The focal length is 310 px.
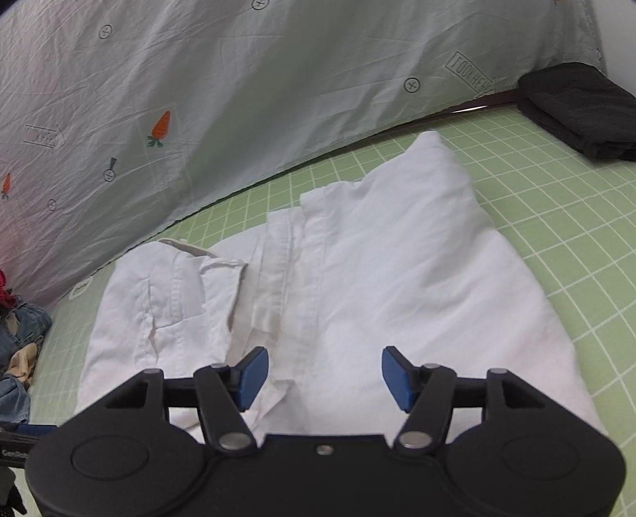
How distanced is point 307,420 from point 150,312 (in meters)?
0.198

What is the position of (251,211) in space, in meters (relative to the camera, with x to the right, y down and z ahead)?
(-0.107, -0.077, 0.488)

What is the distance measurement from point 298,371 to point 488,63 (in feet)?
1.948

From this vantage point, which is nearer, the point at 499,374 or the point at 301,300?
the point at 499,374

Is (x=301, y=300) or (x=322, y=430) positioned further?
(x=301, y=300)

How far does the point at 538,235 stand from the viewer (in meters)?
0.256

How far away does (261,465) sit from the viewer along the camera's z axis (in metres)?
0.048

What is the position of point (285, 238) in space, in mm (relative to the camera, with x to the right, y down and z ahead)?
(-35, -21, 331)

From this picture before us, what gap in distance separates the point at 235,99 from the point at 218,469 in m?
0.542

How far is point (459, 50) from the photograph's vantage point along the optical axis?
401mm

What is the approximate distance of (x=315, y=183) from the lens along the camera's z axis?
477 millimetres

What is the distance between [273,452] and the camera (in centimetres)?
5.2

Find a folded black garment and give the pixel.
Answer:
(585,110)

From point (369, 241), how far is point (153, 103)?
0.463 m

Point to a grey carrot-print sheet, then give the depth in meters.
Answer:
[197,93], 0.450 meters

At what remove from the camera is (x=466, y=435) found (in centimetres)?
5.2

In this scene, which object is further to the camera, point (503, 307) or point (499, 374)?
point (503, 307)

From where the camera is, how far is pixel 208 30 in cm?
38.3

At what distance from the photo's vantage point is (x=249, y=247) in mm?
345
